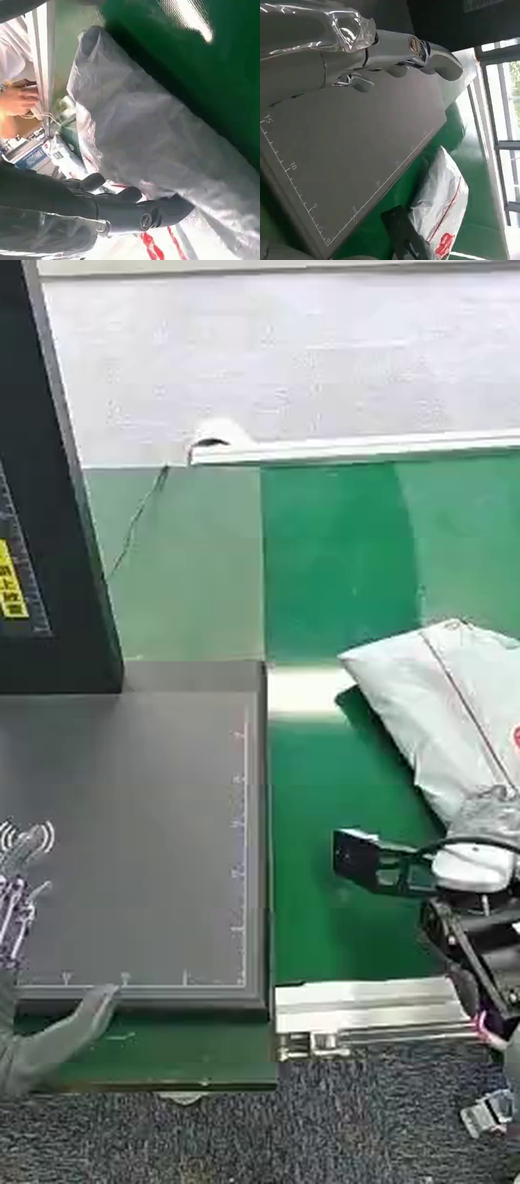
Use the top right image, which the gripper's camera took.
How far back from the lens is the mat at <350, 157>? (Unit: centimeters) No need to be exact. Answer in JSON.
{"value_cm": 30}

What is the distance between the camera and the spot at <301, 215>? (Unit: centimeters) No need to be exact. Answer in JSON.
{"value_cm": 25}

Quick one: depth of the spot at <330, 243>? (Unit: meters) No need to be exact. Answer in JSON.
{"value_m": 0.27}

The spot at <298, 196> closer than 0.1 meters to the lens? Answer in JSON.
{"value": false}

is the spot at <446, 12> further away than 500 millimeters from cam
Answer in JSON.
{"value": false}

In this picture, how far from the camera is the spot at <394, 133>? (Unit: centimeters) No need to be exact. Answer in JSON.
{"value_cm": 36}

